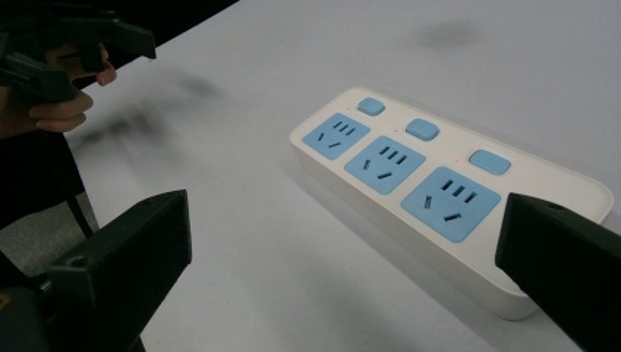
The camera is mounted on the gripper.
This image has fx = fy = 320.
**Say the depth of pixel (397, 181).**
approx. 6.7 in

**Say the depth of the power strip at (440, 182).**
approx. 6.3 in

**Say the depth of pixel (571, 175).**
approx. 5.7 in

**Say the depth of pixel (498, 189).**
approx. 5.9 in

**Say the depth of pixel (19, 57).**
approx. 8.8 in

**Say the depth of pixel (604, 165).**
approx. 6.8 in

